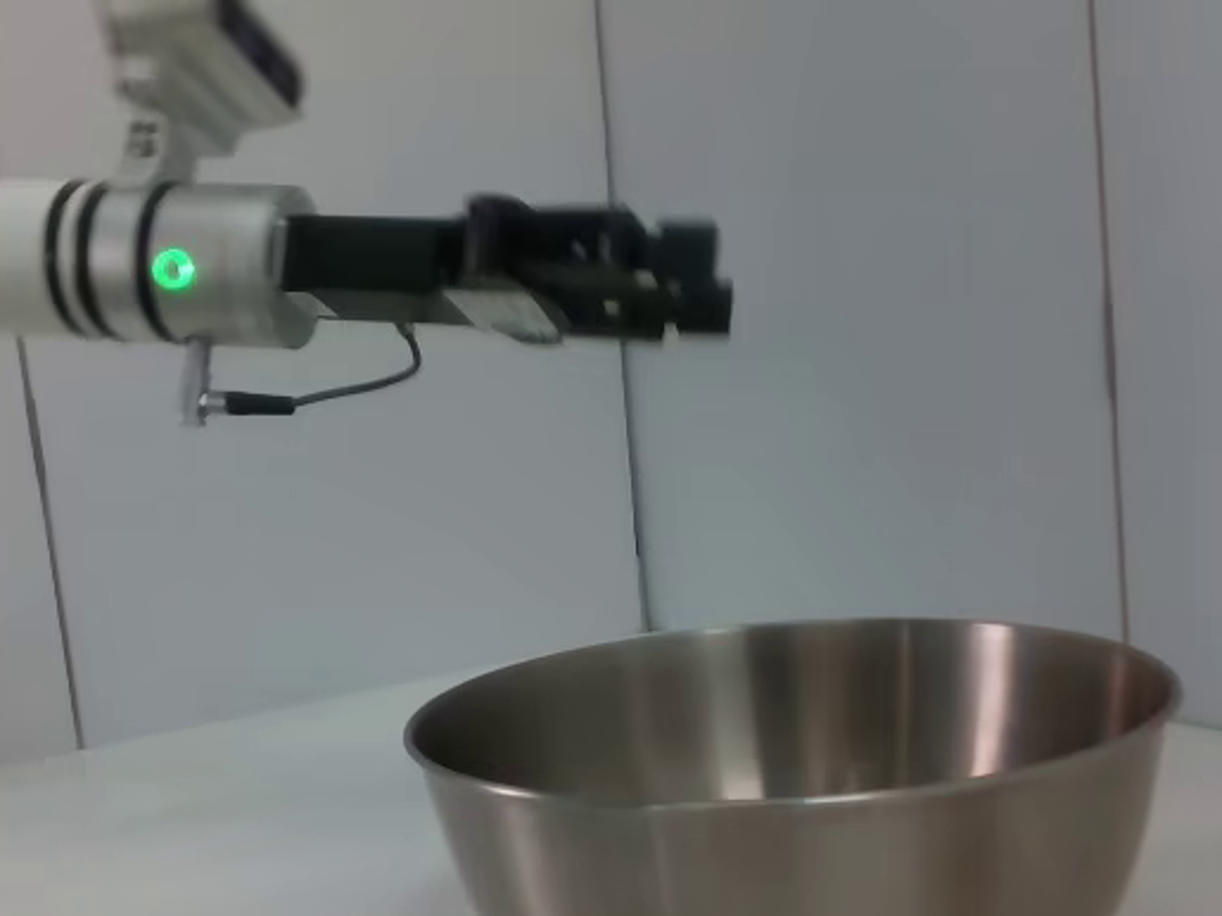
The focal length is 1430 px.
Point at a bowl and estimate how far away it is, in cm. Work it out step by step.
Pixel: (798, 855)
Edge pixels: (459, 868), (1143, 830)
Apparent size = sqrt((1143 - 459)^2 + (868 - 830)^2) = 685 px
Physical size ≈ 17.7 cm
Distance = focal length * physical size / apparent size = 1430 * 17.7 / 685 = 37.0 cm
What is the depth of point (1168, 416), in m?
0.644
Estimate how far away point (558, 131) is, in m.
0.987
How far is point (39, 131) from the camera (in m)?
0.830
